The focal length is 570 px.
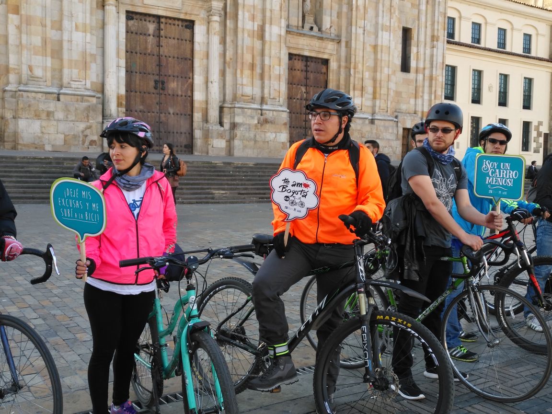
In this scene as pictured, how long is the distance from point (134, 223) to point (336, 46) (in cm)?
2690

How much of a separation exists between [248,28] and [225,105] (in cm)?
354

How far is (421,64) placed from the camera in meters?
31.5

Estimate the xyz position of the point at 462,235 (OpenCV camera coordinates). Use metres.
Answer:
(1.34, 0.21, 4.06)

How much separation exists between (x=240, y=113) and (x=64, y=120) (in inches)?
289

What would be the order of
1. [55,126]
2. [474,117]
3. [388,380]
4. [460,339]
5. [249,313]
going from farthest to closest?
[474,117] > [55,126] > [460,339] > [249,313] > [388,380]

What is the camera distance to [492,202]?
527cm

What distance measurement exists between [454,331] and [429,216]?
106 cm

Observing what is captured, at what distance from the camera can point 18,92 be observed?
2028 cm

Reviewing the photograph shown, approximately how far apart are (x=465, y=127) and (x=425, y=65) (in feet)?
32.6

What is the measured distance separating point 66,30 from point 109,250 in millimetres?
20266

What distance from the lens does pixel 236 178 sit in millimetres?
19562

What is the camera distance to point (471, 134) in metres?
40.8

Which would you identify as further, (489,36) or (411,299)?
(489,36)

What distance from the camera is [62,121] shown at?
68.8 feet

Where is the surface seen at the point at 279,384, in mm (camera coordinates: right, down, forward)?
(22, 1104, 3520)

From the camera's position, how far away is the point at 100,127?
860 inches

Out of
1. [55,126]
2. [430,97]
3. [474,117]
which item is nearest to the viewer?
[55,126]

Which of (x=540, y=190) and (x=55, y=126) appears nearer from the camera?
(x=540, y=190)

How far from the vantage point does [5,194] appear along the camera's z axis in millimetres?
3428

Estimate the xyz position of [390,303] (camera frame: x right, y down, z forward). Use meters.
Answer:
(0.96, 0.80, 4.72)

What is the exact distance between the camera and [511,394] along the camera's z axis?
4.07 metres
